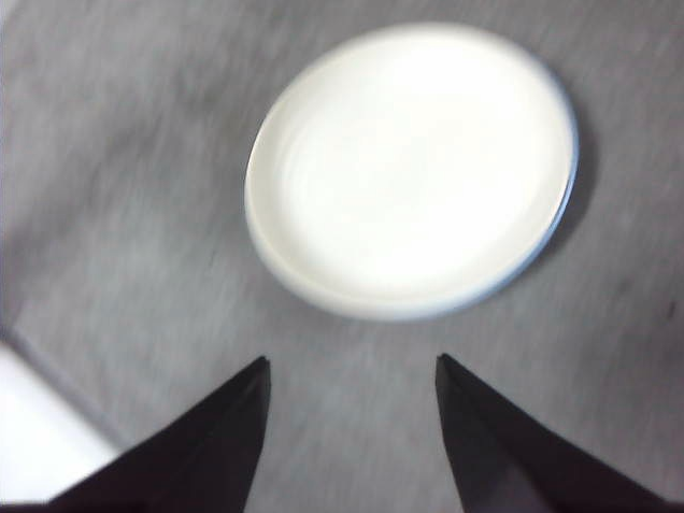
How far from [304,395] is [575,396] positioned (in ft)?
0.523

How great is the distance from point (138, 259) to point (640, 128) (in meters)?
0.371

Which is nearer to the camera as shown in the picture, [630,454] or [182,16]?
[630,454]

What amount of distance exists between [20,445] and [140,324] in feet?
0.467

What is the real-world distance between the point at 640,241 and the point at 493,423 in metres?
0.227

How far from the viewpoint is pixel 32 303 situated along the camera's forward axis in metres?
0.437

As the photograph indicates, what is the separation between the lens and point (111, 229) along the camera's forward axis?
1.395 ft

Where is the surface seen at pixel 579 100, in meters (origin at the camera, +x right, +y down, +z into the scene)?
(0.148, -0.097, 0.301)

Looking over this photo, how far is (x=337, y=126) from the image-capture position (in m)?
0.357

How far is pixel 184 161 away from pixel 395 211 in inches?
7.89

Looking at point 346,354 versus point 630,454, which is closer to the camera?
point 630,454

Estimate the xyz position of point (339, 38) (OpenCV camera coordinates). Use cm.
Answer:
(-0.2, -17.6, 39.3)

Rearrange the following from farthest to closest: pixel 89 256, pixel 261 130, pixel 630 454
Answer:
pixel 89 256 > pixel 261 130 > pixel 630 454

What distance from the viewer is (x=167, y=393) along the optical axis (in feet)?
1.163

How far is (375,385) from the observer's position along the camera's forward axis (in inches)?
11.73

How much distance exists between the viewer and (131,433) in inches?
14.02

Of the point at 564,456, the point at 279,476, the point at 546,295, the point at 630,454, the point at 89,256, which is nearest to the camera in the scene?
the point at 564,456

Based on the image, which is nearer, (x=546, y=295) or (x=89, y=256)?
(x=546, y=295)

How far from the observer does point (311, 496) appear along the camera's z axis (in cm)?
29.3

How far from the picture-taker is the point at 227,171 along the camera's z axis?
1.296 feet

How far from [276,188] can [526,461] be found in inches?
11.68

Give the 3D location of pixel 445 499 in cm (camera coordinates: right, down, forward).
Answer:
(5.7, 13.2, 26.5)

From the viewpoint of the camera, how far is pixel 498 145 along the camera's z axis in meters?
0.304
